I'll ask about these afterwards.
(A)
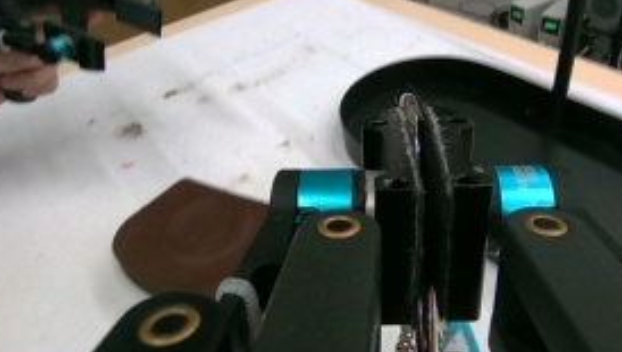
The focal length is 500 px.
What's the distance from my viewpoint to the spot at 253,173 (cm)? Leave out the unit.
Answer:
40.8
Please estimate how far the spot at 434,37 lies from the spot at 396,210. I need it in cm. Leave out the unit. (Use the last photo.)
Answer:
50.1
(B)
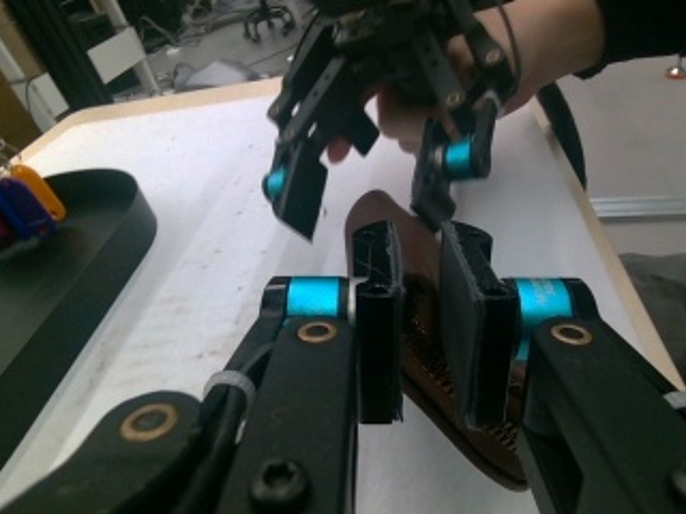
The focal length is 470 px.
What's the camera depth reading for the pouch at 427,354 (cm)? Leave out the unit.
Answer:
12.0
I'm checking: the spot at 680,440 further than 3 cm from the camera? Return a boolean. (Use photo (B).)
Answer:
True
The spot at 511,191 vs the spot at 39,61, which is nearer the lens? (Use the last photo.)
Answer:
spot at 511,191
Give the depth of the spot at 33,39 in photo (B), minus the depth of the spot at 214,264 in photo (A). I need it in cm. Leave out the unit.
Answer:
86.5
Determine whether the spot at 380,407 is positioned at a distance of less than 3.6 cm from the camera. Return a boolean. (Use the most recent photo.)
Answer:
False
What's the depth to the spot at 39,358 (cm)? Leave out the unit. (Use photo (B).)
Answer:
23.7
